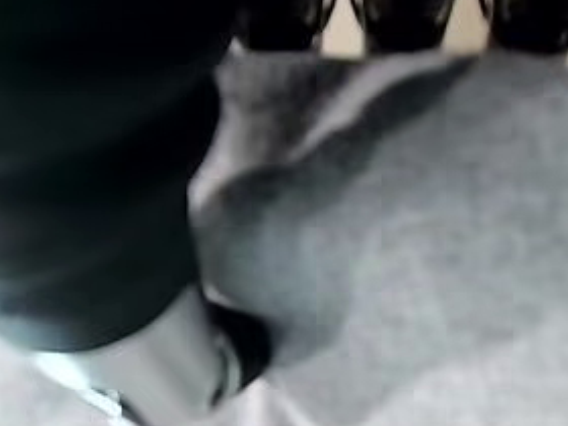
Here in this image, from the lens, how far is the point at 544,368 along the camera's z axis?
0.080 meters

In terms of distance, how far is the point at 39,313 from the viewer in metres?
0.071

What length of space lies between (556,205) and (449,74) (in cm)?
2.4

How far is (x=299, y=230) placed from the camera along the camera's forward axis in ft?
0.309

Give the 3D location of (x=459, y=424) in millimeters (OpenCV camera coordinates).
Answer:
(25, 30, 85)

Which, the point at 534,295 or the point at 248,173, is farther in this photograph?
the point at 248,173

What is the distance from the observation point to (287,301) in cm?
9.9

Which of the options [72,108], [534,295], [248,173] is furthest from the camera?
[248,173]

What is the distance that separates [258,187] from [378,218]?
0.065ft

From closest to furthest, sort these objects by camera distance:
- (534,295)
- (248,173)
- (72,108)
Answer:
(72,108)
(534,295)
(248,173)

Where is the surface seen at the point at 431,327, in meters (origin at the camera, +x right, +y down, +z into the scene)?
(0.020, 0.016, 0.086)

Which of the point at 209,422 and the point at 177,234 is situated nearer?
the point at 177,234

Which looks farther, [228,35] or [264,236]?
[264,236]

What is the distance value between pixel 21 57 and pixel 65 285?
2.5cm

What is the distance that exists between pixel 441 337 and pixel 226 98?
5.3 centimetres

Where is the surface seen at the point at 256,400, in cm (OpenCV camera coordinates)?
(-0.5, 3.2, 10.8)

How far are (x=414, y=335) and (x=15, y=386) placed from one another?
0.298 feet

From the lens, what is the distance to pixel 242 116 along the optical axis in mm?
108

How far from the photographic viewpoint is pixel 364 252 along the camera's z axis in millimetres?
90

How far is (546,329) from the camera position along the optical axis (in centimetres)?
8.0

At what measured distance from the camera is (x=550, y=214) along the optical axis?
0.081m

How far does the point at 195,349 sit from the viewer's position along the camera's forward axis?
0.085m
